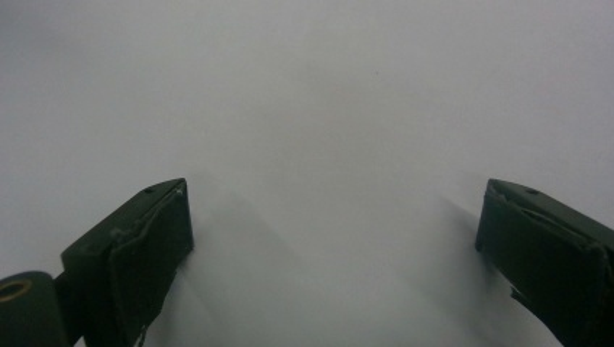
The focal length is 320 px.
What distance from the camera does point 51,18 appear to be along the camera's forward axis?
0.495ft

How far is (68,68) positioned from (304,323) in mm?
149

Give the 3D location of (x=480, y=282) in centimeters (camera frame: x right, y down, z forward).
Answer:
(5.8, 3.7, 10.5)

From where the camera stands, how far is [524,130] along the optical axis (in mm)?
126

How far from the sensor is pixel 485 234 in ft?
0.271

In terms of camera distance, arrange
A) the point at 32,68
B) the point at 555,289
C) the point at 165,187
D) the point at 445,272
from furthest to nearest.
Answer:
the point at 32,68
the point at 445,272
the point at 165,187
the point at 555,289

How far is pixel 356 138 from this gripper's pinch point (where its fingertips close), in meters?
0.027

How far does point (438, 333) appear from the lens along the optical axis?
10.0 centimetres

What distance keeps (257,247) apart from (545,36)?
157mm

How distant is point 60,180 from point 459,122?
15.8cm

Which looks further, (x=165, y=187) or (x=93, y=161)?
(x=93, y=161)

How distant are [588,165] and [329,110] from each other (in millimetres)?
102

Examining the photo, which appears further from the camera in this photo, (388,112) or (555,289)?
(388,112)

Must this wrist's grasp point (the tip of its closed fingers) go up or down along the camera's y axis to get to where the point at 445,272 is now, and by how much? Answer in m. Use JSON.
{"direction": "down", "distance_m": 0.027}

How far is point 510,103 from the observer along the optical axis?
132 mm

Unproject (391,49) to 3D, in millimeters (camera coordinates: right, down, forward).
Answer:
(39, -56, 143)

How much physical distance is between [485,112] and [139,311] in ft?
0.453

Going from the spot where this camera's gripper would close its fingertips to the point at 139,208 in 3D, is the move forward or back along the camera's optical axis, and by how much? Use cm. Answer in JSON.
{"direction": "back", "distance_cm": 4.2}

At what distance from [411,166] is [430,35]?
0.070m

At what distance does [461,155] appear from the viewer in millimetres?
122

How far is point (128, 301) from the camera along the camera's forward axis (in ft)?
0.198

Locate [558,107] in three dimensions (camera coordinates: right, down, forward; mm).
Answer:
(105, -27, 130)

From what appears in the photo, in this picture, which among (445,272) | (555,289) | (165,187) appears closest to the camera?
(555,289)

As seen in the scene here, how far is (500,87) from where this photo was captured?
13.5 cm

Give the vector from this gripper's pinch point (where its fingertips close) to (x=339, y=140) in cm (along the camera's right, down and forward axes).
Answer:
(0.4, -1.9, 1.2)

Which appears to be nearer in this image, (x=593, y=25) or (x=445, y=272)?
(x=445, y=272)

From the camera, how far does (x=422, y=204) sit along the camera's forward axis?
0.378 ft
